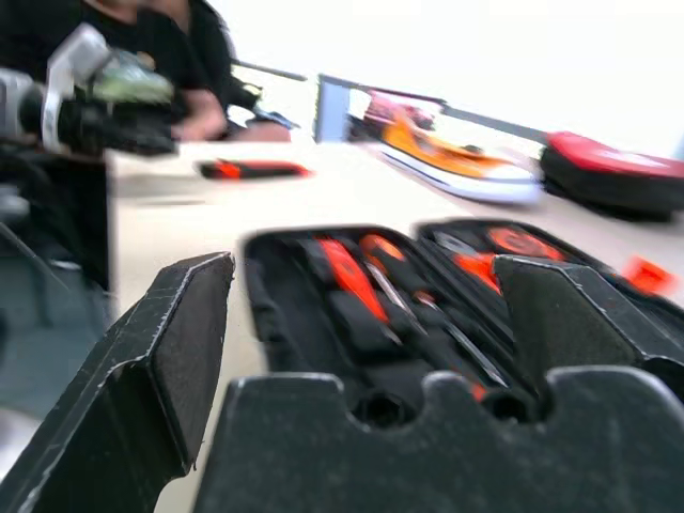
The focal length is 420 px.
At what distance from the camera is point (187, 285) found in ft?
0.24

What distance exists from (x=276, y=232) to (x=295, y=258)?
25mm

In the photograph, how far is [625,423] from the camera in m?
0.05

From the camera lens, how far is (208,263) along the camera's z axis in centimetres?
8.7

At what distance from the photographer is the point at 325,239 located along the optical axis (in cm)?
34.0

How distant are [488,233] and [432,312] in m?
0.16

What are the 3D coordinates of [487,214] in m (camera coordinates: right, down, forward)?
(0.188, -0.050, 0.532)

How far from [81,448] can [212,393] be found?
29 mm

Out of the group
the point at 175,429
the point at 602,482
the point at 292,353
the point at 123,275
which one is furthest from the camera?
the point at 123,275

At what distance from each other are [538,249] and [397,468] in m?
0.36

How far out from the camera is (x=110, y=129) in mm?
417

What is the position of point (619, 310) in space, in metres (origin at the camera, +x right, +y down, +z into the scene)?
(0.043, 0.009, 0.064)

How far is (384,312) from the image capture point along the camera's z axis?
26.4cm

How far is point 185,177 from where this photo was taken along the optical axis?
511 millimetres

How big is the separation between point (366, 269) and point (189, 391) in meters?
0.25

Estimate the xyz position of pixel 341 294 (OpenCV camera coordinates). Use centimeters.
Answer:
(0.2, 2.6, 27.4)

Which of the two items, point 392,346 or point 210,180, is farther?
point 210,180

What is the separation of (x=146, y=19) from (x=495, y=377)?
103.8cm

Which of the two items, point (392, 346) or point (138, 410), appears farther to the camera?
point (392, 346)

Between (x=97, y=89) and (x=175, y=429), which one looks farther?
(x=97, y=89)

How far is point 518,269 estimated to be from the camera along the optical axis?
9.1 centimetres

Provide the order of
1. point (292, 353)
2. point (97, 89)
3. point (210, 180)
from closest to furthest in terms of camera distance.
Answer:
point (292, 353)
point (97, 89)
point (210, 180)

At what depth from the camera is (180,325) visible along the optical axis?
0.221 ft
